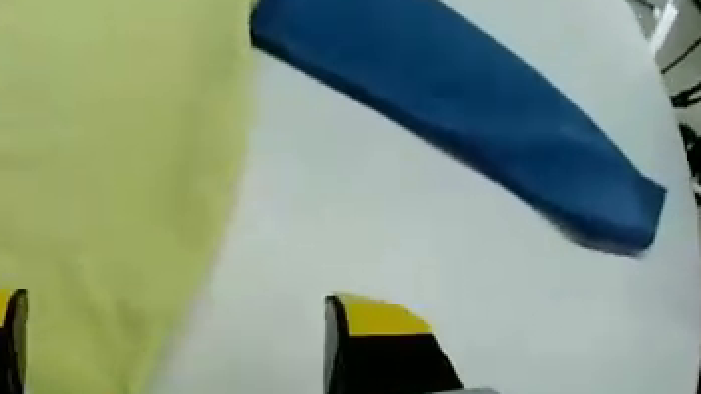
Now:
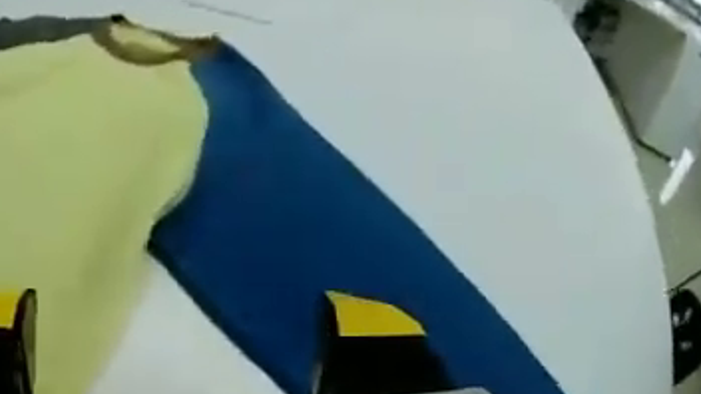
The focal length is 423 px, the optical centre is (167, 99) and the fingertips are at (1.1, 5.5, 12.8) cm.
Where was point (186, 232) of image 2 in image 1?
[275, 29]
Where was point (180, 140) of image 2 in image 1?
out of view
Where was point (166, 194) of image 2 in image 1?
[245, 8]
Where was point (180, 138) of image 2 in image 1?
out of view
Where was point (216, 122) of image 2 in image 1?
out of view
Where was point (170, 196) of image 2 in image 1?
[250, 8]
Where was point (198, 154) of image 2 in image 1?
out of view
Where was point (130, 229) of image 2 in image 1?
[227, 46]
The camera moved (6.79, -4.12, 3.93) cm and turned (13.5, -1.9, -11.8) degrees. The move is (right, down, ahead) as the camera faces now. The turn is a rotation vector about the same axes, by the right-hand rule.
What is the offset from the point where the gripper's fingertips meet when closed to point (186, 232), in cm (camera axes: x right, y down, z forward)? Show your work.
Same point in image 1: (275, 29)
Lens distortion: small
Corrected for the turn = (275, 29) rotated by (-13.5, 1.9, 11.8) degrees = (291, 154)
Disparity in x = 291 − 186 = 105 px
Pixels from centre = 291 − 167 = 124 px
Depth = (focal length × move right − pixels from centre × move ahead) ÷ disparity = (423 × 6.79 − 124 × 3.93) ÷ 105 = (2872.17 − 487.32) ÷ 105 = 2384.85 ÷ 105 = 22.7 cm
Right of the camera ≈ 1.1 cm
Down from the camera ≈ 7.4 cm
From the fingertips = (right, down, depth) − fingertips = (1.1, 7.4, 22.7) − (1.1, 5.5, 12.8) = (0.0, 1.9, 9.9) cm
Would closing now pinch that exact spot? no
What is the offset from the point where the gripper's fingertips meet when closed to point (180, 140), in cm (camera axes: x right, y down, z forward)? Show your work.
Same point in image 1: out of view, so can't triangulate
Depth ≈ 27.4 cm
Right of the camera = (x − centre x) × depth ÷ focal length = (180 − 167) × 27.4 ÷ 423 = 0.8 cm
Down from the camera = (y − centre y) × depth ÷ focal length = (140 − 99) × 27.4 ÷ 423 = 2.7 cm
From the fingertips = (right, down, depth) − fingertips = (0.8, 2.7, 27.4) − (1.1, 5.5, 12.8) = (-0.3, -2.8, 14.6) cm
Would closing now pinch that exact spot? no
